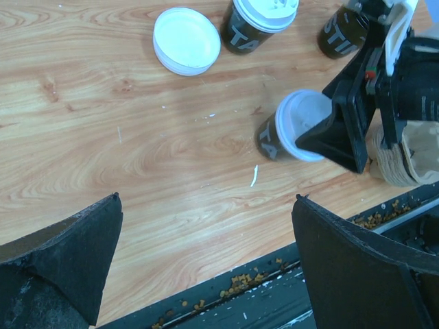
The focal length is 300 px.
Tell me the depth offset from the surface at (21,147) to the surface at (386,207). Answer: 8.0 inches.
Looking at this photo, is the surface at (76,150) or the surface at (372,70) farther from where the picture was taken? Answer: The surface at (76,150).
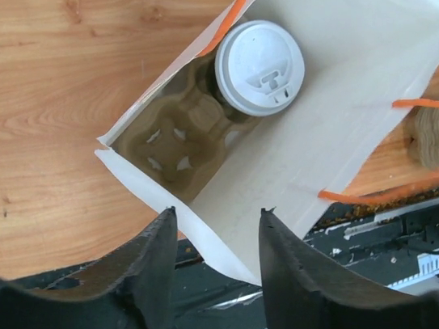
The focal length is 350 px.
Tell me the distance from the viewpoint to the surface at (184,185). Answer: 16.5 inches.
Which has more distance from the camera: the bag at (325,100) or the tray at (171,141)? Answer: The tray.
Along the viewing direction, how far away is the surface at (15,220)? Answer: 15.0 inches.
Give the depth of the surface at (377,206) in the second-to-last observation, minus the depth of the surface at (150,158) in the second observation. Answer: 4.5 inches.
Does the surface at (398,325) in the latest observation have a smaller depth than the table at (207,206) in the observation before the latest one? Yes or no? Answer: Yes.
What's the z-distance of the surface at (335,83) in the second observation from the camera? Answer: 11.7 inches.
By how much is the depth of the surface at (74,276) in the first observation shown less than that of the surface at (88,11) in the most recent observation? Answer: 11.9 inches.
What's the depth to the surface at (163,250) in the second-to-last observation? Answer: 14.5 inches.
